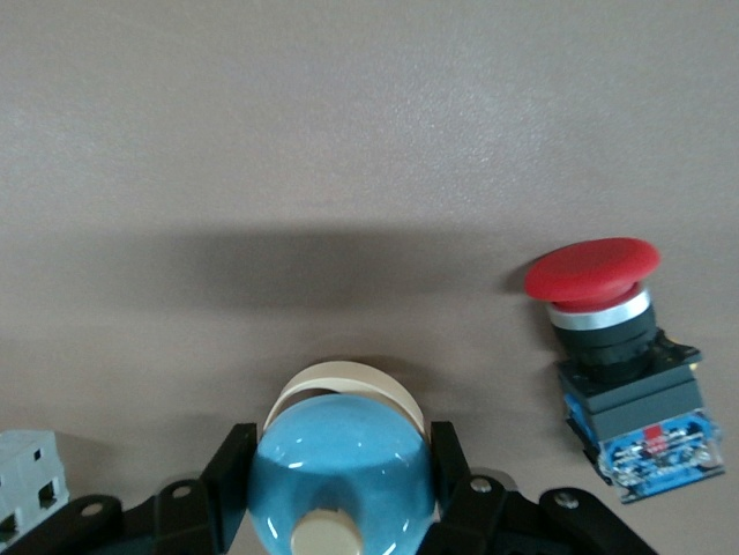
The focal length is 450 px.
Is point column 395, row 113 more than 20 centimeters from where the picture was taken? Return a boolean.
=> False
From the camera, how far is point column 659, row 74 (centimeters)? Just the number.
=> 14.2
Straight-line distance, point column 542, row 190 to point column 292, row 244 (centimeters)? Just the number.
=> 8.8
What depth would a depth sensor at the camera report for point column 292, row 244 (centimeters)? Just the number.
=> 15.9
